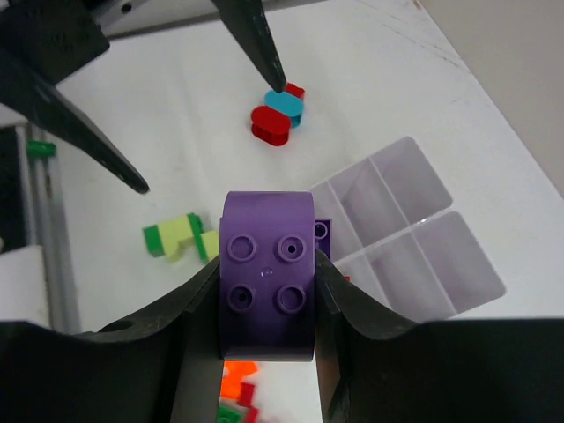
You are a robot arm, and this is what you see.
- Length of the purple brick @ (267, 244) (longest side)?
- 0.058 m
- Test: the purple brick @ (267, 244) width greater than 0.05 m? (Y/N)
- N
